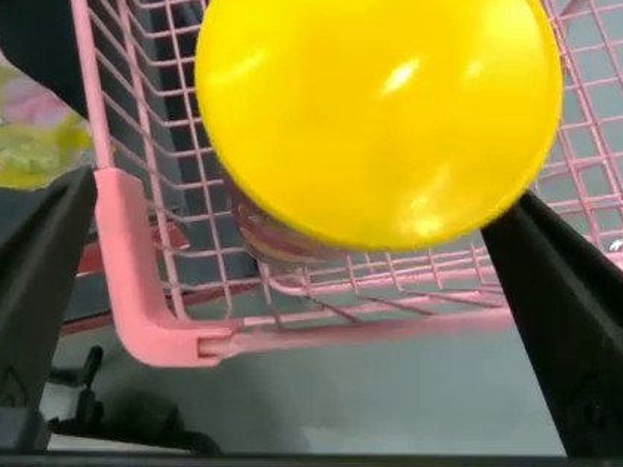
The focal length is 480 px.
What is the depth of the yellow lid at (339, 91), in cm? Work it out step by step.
Physical span: about 6.4 cm
Endpoints: (198, 91), (561, 91)
Span in pixels = 561 - 198 = 363 px
Distance from the camera = focal length * physical span / span in pixels = 480 * 6.4 / 363 = 8.5 cm
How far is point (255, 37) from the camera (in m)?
0.087
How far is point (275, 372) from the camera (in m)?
0.900
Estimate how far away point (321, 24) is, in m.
0.086
